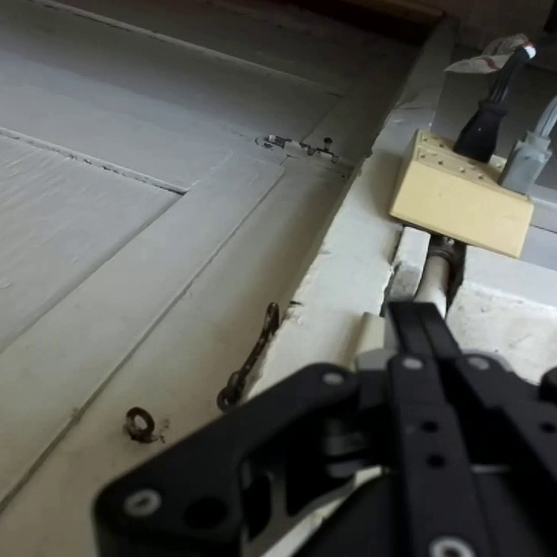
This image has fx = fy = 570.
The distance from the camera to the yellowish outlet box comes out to 360 mm.
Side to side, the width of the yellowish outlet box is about 88 mm.
